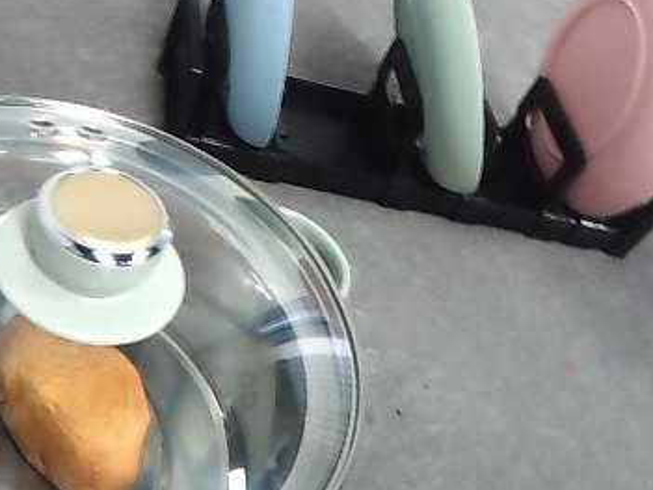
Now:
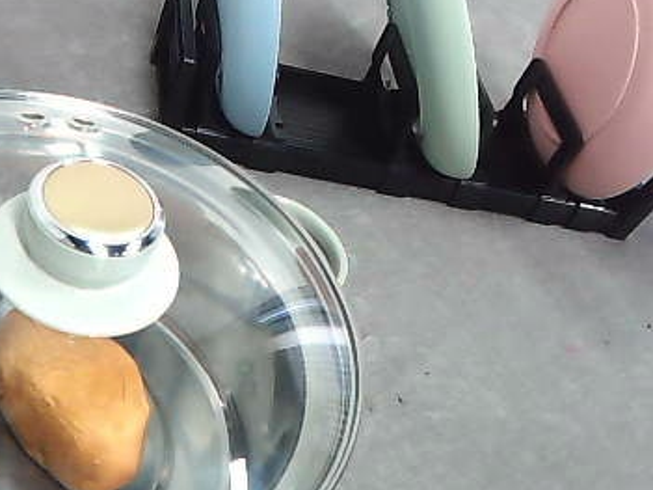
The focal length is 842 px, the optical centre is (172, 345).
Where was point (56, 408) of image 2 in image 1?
[57, 415]
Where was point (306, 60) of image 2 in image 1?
[313, 73]
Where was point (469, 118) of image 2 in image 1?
[474, 134]
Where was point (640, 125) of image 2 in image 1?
[643, 145]
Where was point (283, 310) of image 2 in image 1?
[285, 320]
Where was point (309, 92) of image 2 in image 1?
[315, 105]
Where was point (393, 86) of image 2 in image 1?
[398, 101]
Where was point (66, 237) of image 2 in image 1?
[72, 245]
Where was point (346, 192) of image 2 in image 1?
[349, 205]
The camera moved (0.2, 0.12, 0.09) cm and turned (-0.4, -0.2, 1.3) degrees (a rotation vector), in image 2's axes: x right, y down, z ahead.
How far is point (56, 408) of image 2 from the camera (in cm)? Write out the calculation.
In image 1: (57, 415)
Lens distortion: small
Corrected for the turn = (57, 415) rotated by (0.4, 0.2, -1.3) degrees = (62, 412)
Parallax in x = 62 - 56 = 6 px, too small to triangulate
Estimated depth ~ 34.8 cm
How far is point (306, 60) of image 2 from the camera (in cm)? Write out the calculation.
In image 1: (313, 73)
Lens distortion: small
Corrected for the turn = (313, 73) rotated by (0.4, 0.2, -1.3) degrees = (310, 63)
Parallax in x = 310 - 306 = 4 px, too small to triangulate
Estimated depth ~ 75.9 cm
